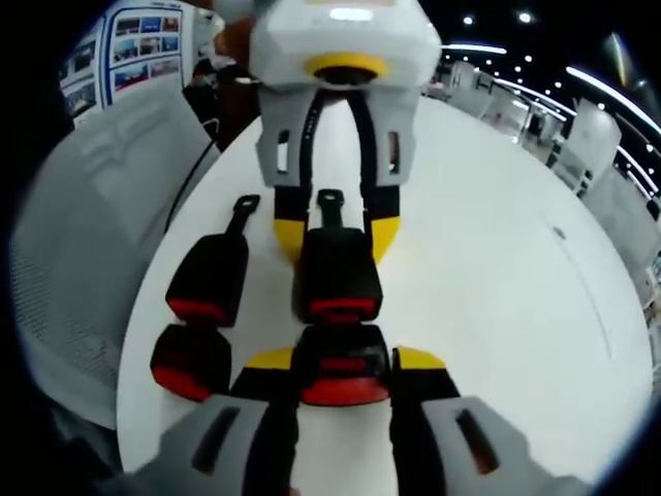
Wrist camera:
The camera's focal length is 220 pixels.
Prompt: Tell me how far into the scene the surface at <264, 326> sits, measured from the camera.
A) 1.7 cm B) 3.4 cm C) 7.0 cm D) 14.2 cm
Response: D

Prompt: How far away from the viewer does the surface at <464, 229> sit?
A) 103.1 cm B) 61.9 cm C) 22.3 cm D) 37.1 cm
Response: C

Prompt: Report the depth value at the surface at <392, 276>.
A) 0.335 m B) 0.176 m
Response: B

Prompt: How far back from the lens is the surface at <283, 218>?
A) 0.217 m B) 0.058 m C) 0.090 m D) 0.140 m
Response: D

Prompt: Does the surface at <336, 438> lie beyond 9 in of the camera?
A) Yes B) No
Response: B

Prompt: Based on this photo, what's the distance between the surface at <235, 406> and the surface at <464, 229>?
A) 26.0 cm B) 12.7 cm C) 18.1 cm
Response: A

